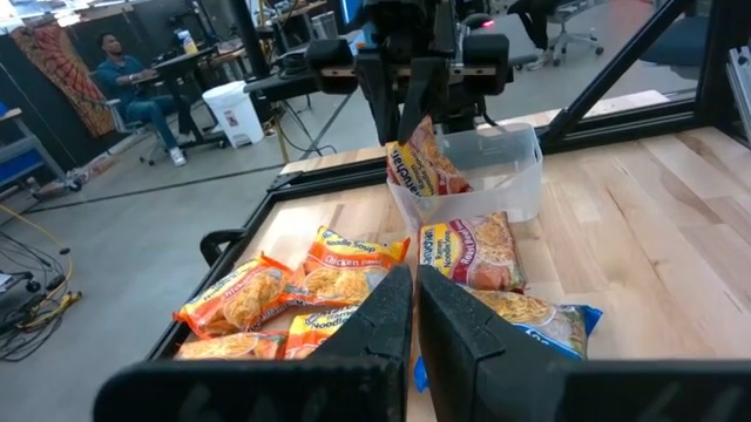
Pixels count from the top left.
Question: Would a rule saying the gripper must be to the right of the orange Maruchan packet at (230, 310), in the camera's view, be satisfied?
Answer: Yes

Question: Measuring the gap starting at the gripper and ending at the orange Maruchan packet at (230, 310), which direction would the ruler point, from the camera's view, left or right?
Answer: Left

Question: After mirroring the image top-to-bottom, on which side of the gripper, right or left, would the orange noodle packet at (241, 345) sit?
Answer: Left

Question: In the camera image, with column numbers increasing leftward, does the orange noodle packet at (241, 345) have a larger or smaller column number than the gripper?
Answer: Larger

